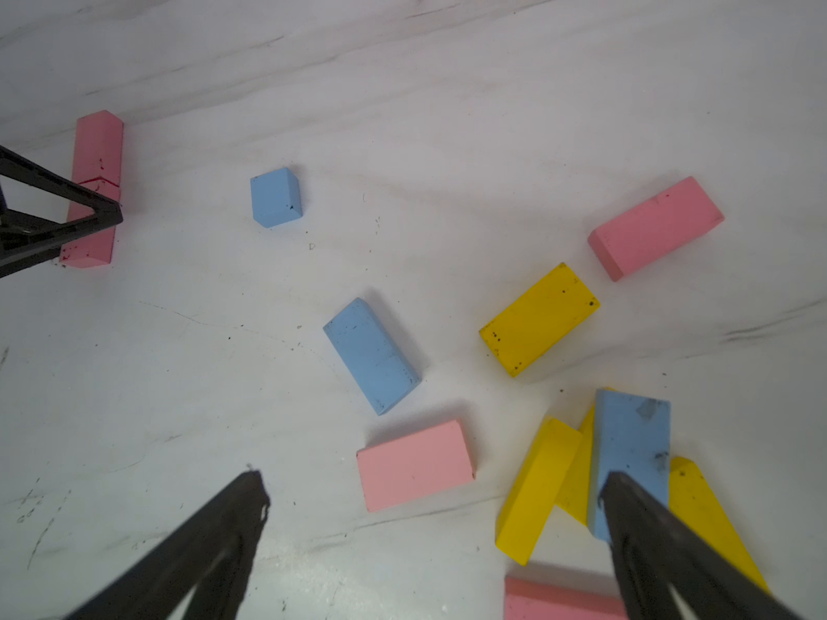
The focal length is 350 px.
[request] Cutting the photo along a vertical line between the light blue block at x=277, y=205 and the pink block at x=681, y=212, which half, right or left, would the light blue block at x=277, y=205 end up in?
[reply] Left
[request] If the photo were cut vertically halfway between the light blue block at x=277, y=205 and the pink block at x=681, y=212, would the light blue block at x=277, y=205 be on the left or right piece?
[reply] Left
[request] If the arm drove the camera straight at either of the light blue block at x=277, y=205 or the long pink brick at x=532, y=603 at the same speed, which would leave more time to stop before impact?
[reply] The light blue block
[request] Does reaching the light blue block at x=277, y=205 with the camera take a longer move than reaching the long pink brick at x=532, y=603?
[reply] Yes
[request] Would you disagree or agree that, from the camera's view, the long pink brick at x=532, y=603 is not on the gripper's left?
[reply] Agree
